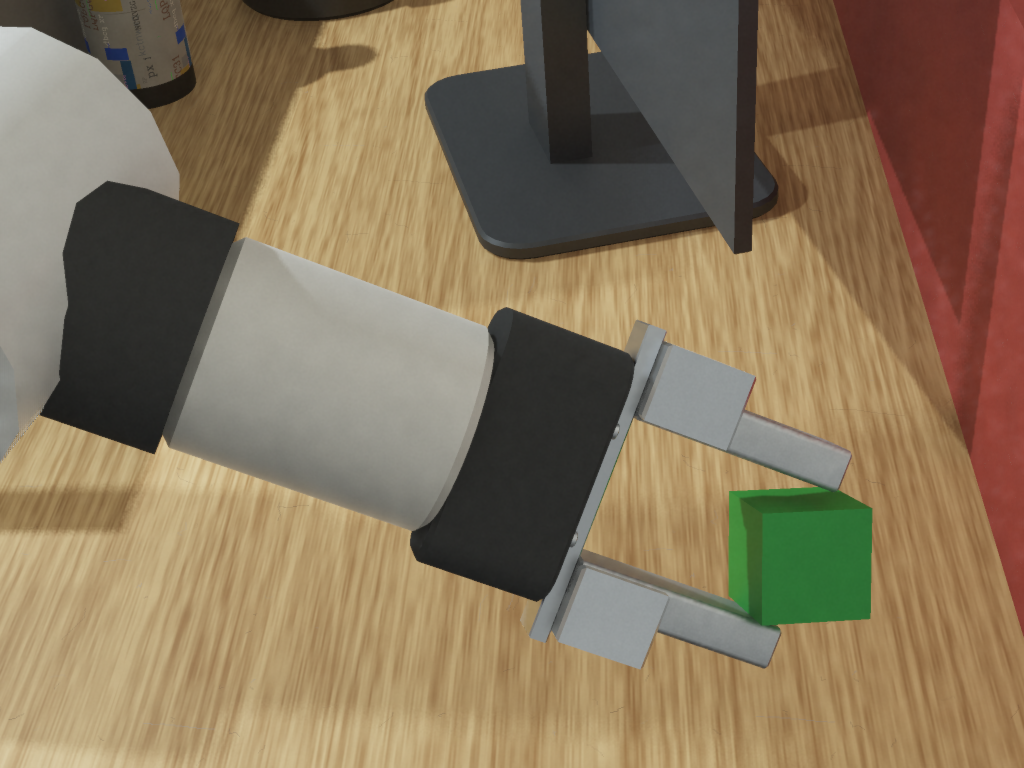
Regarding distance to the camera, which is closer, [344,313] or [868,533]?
[344,313]

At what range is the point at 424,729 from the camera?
0.572 meters

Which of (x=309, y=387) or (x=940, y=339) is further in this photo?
(x=940, y=339)

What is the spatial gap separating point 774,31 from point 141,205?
70.1cm

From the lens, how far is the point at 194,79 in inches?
40.55

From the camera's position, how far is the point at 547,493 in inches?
17.58

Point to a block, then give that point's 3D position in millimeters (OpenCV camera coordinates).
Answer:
(800, 555), at (86, 51, 461)

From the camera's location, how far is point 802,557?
461mm

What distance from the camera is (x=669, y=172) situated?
2.864ft

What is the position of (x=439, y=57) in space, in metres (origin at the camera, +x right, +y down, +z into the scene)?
(-0.049, -0.220, 1.040)

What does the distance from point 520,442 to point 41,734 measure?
0.256 metres

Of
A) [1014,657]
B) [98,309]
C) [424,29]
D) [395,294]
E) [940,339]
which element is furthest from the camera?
[424,29]

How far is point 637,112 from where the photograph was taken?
3.065ft

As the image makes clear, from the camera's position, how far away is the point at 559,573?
459 mm

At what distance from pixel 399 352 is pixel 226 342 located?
0.154 feet

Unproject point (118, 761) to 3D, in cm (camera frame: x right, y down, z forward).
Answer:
(-14.5, 13.9, 57.0)

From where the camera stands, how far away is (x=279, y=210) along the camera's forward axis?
2.918 feet

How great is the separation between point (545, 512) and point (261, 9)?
756 millimetres
